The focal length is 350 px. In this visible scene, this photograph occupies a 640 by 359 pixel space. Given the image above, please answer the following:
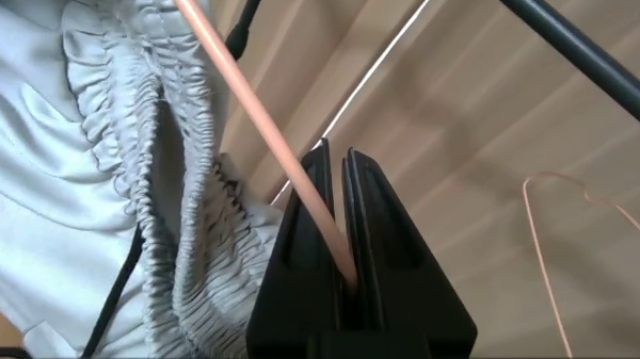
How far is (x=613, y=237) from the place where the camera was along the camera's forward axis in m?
0.613

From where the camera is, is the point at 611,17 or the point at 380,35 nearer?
the point at 611,17

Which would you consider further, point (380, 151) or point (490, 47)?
point (380, 151)

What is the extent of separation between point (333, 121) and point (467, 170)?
0.987ft

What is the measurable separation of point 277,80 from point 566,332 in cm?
85.9

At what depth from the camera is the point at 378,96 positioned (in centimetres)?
70.0

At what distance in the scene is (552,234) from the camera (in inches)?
26.58

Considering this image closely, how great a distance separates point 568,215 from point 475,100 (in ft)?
0.896

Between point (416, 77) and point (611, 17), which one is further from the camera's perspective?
point (416, 77)

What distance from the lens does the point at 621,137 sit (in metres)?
0.529

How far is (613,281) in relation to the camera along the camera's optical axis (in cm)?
66.0

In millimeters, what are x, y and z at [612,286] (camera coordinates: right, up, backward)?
(554, -202, -667)

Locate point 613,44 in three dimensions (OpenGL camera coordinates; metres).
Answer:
(0.396, 0.183, -0.471)

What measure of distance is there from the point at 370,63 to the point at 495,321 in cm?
69.9

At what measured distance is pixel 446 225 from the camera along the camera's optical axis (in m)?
0.796

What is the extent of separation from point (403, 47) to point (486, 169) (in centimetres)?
28.0

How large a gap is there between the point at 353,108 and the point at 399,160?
0.150 m

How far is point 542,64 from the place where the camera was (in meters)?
0.529

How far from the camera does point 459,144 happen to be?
2.191 feet

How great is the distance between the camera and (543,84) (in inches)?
21.39

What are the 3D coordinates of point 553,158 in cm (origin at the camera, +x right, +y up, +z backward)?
(39.6, 3.6, -59.5)
